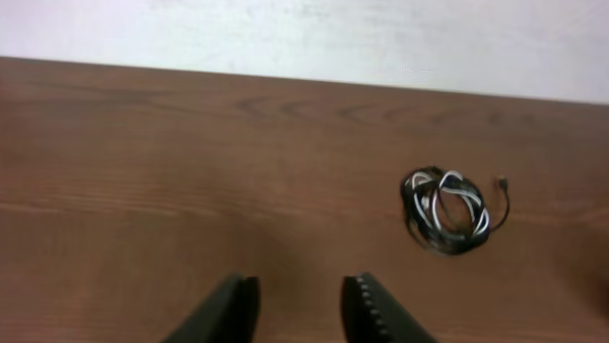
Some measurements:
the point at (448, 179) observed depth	52.6 cm.
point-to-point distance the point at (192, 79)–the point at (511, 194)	63.0 cm.
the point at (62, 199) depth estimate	45.2 cm.
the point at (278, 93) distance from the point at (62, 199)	40.5 cm.
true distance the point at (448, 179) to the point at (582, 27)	45.7 cm.
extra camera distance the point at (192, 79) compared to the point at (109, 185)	18.3 cm.
